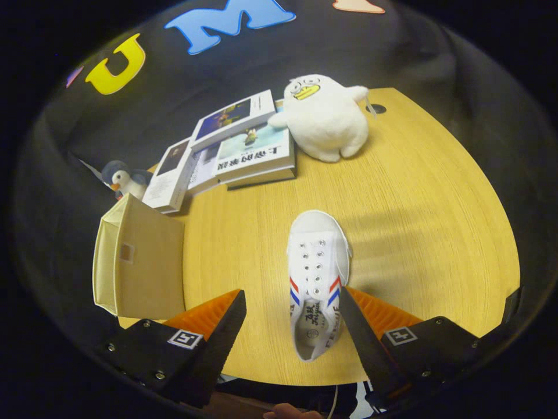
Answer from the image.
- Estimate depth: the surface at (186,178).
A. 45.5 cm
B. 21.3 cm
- A
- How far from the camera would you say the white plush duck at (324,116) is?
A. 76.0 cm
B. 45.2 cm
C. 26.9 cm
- C
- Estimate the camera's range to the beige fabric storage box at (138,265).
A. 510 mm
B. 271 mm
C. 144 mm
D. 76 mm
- B
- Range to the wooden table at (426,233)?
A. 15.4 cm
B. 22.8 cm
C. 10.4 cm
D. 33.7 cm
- B
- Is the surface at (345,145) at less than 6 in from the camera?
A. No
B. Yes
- A
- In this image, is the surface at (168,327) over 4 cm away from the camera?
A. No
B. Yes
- B
